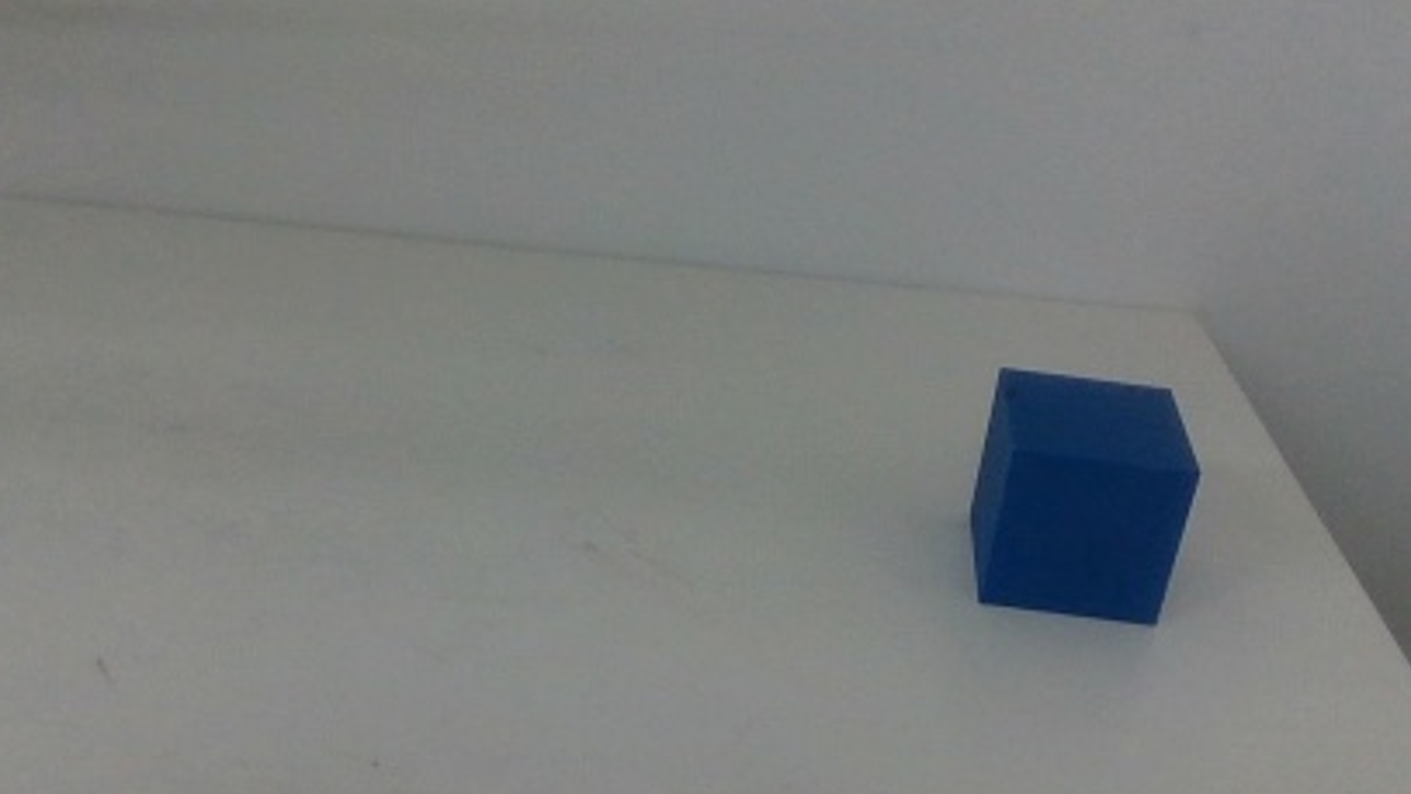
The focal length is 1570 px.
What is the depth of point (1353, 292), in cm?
66.8
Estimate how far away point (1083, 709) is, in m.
0.417
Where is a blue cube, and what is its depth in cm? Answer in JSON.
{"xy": [1079, 494], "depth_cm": 43.1}
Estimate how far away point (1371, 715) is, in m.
0.431
